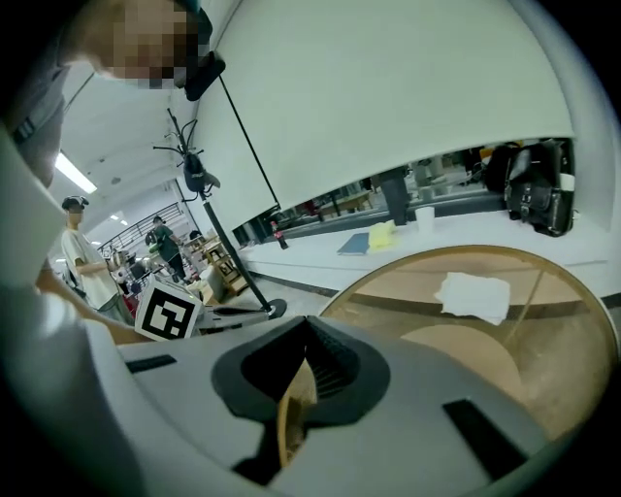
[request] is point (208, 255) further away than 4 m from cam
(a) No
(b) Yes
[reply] a
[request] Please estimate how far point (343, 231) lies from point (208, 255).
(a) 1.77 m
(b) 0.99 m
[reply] a
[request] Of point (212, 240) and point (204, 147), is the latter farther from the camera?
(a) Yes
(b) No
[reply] b
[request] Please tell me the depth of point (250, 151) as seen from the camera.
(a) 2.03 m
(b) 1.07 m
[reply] b
